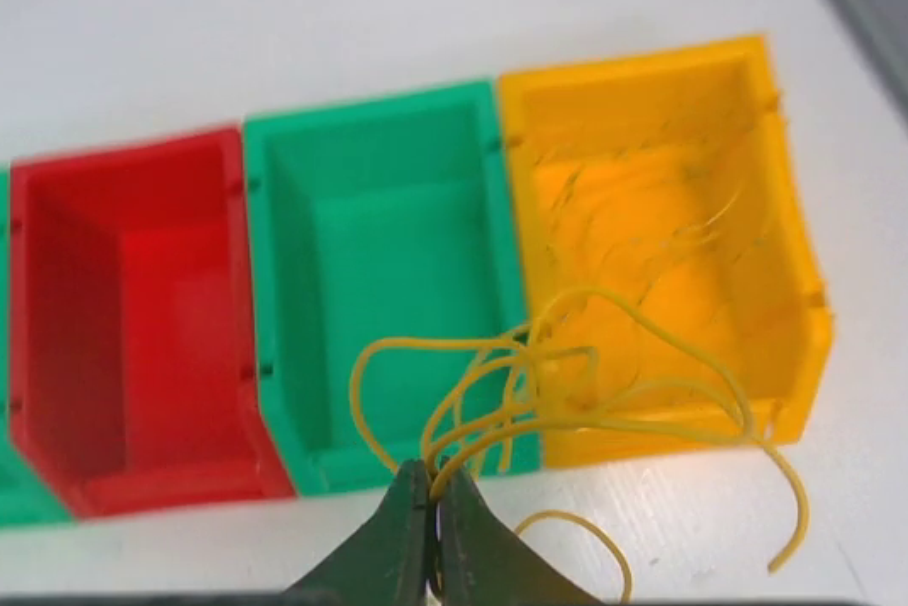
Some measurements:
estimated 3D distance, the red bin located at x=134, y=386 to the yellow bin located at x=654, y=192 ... 31 centimetres.
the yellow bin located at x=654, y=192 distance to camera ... 35 centimetres.
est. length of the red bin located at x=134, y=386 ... 18 centimetres.
